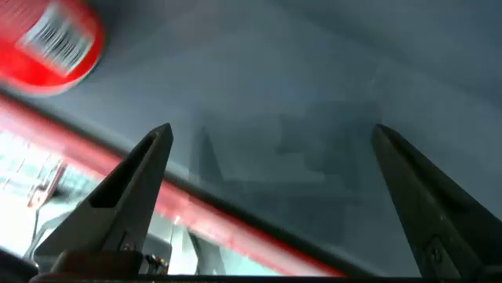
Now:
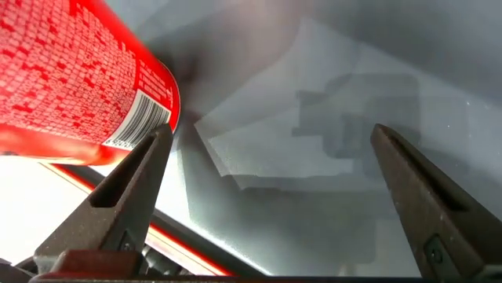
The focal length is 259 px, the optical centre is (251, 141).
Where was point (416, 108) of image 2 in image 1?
[282, 40]
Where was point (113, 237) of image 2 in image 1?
on the gripper
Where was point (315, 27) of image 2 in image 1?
out of view
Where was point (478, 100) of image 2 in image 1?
[327, 34]
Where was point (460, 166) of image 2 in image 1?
[314, 81]
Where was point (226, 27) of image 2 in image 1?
out of view
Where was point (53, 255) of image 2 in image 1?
on the gripper
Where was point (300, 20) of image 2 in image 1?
out of view
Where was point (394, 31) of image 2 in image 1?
out of view
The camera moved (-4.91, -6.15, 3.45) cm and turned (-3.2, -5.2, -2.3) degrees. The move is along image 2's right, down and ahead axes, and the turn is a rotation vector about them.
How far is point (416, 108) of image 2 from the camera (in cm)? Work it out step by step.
Match in image 1: (282, 40)
Lens distortion: small
Corrected for the turn = (282, 40) rotated by (3.2, 5.2, 2.3) degrees = (312, 23)
Disparity in x = 312 - 416 = -104 px
Pixels from centre = 312 - 251 = 61 px
Depth = (focal length * move right - pixels from centre * move ahead) / disparity = (259 * (-4.91) - 61 * 3.45) / (-104) = (-1271.69 - 210.45) / (-104) = -1482.14 / (-104) = 14.3 cm
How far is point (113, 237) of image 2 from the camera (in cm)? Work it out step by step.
Match in image 1: it moves with the camera, so can't triangulate
Estimated depth ≈ 7.0 cm
